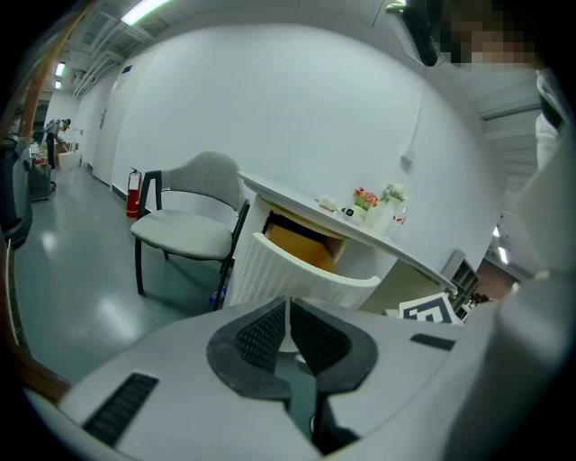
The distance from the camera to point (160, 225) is 45.6cm.
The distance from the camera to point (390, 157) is 70.8cm.
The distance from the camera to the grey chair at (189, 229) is 54.0cm.
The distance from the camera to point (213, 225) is 68.0cm.
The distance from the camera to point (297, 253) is 44.8cm.
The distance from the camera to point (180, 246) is 42.6cm.
